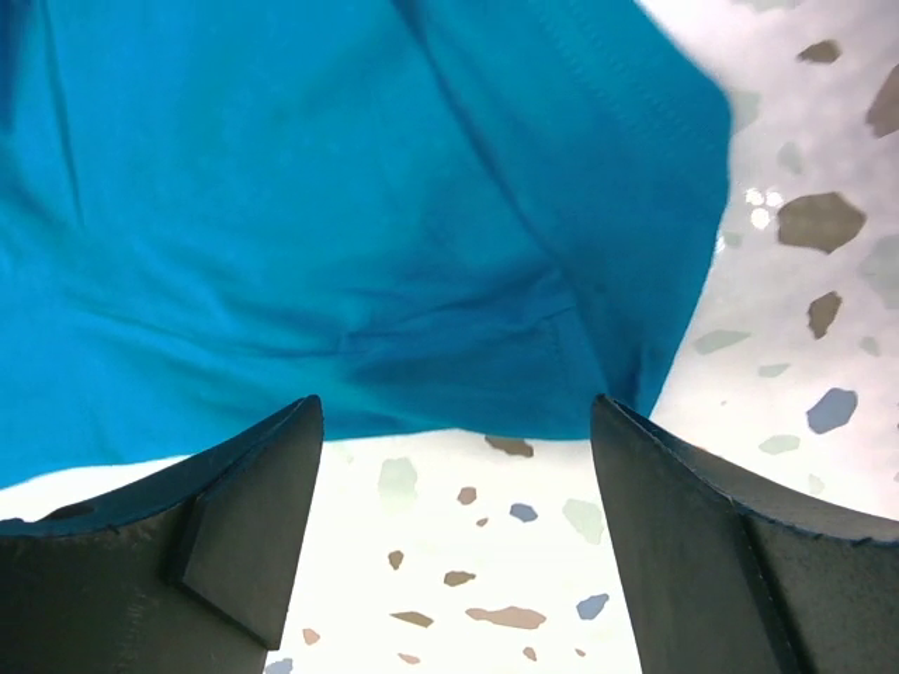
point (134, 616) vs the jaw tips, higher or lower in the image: lower
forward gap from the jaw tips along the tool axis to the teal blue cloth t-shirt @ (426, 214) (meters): 0.048
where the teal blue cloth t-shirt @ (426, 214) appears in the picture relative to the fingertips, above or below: above
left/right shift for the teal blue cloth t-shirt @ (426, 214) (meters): 0.009 left
